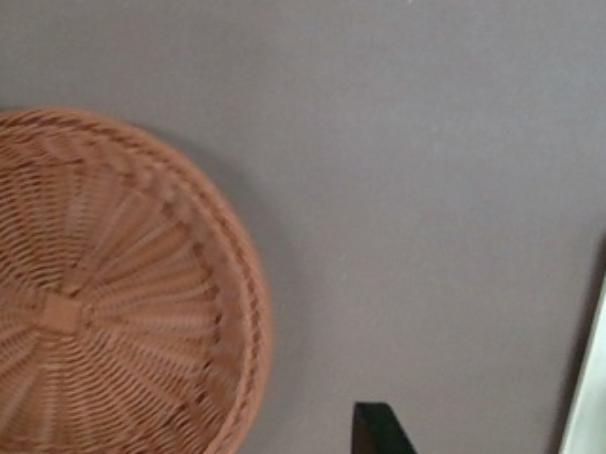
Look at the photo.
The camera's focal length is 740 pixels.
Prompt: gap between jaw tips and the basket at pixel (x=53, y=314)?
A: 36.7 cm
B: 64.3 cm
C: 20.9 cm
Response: A

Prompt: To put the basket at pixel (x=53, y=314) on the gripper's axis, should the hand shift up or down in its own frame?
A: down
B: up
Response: A

